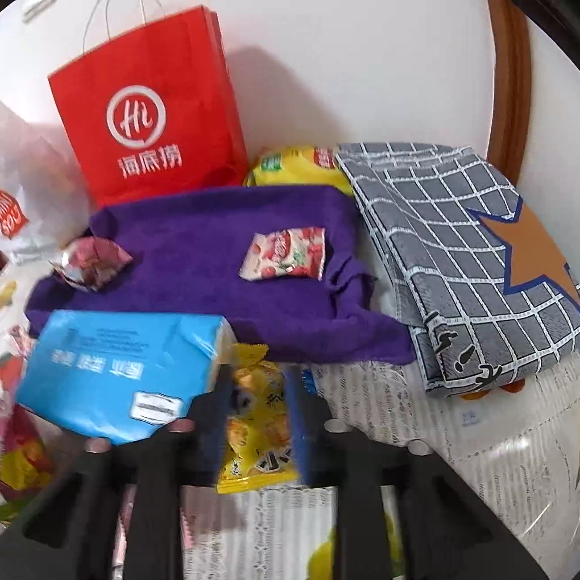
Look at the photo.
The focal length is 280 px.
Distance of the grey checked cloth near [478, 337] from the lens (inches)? 5.6 inches
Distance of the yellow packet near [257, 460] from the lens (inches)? 4.5 inches
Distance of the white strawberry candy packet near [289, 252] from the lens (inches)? 9.3 inches
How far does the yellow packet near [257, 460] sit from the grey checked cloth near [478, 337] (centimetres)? 16.1 centimetres
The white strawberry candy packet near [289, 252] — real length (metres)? 0.072 metres
